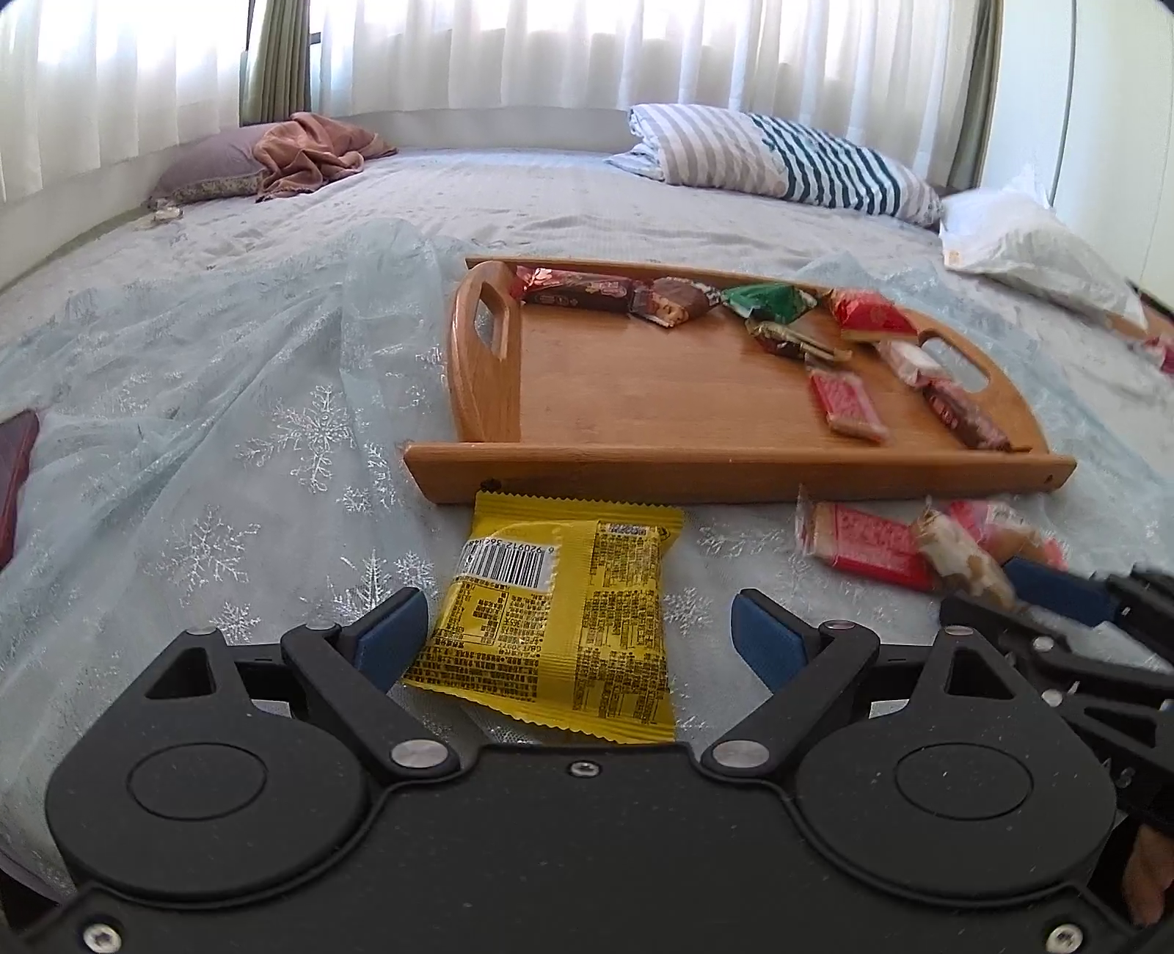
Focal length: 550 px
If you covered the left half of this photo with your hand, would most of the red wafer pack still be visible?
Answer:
Yes.
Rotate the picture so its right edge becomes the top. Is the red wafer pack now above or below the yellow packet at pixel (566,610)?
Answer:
Above.
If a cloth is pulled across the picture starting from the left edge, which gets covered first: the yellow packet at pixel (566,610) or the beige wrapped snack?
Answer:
The yellow packet.
